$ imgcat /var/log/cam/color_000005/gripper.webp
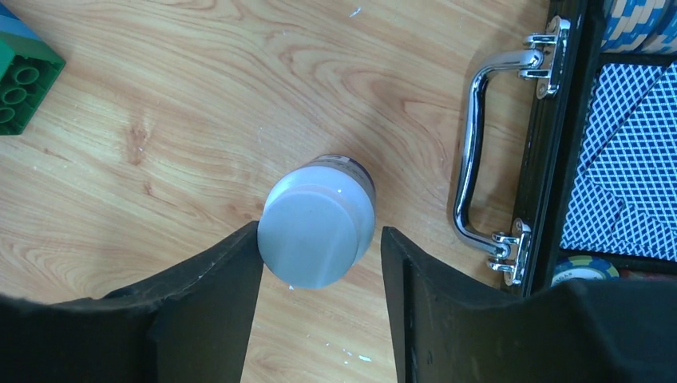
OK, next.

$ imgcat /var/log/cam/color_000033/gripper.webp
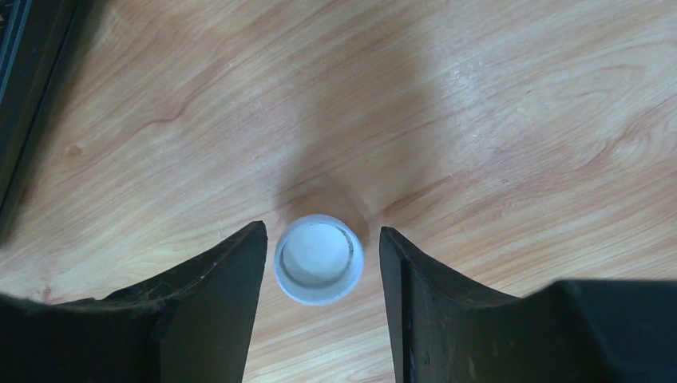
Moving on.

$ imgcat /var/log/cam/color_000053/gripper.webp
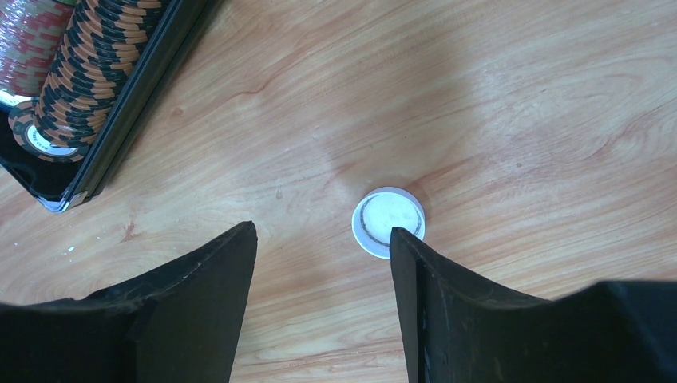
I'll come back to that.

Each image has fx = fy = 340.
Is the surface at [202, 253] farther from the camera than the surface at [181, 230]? No.
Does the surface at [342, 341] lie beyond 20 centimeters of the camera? Yes.
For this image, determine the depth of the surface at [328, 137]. 19.4 centimeters.
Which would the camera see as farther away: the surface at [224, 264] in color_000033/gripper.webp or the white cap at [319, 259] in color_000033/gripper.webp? The white cap at [319, 259] in color_000033/gripper.webp.
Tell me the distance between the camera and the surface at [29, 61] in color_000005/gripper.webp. 20.3 centimeters.
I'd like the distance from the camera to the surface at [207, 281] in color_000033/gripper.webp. 8.5 centimeters.
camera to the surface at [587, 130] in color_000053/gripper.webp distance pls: 15.6 centimeters.
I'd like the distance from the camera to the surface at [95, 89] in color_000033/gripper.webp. 15.3 centimeters.
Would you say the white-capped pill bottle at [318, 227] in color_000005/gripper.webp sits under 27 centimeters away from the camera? Yes.
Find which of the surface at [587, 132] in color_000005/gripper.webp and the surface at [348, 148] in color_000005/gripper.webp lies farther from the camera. The surface at [348, 148] in color_000005/gripper.webp.
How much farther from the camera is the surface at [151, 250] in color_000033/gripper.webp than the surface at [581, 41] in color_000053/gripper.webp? 3.9 centimeters.
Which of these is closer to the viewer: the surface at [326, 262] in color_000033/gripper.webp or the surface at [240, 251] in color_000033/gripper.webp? The surface at [240, 251] in color_000033/gripper.webp.
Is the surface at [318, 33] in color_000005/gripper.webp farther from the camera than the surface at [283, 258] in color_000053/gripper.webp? No.
